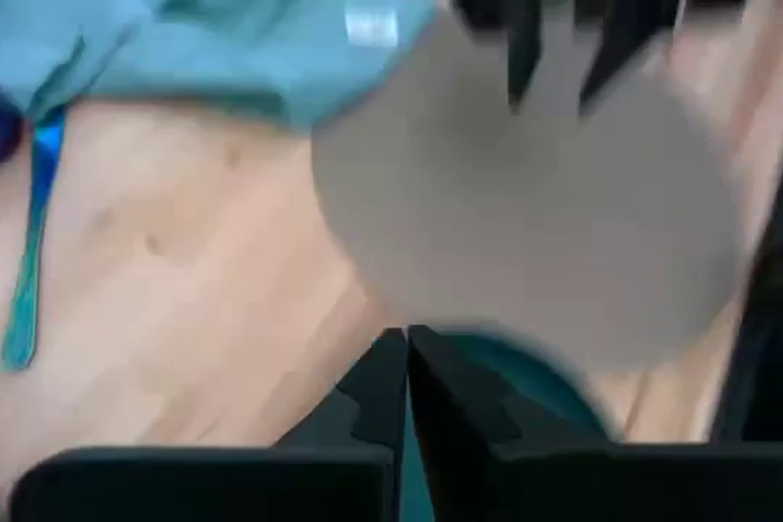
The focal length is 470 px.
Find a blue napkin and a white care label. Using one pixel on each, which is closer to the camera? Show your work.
Blue napkin: pixel (277, 58), depth ~ 43.8 cm
White care label: pixel (370, 22), depth ~ 48.7 cm
Comparison: 43.8 < 48.7
Answer: blue napkin
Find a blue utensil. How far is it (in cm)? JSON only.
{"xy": [19, 342], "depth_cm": 30.7}
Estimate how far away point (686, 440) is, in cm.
34.1
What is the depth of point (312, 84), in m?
0.425
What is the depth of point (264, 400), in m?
0.314
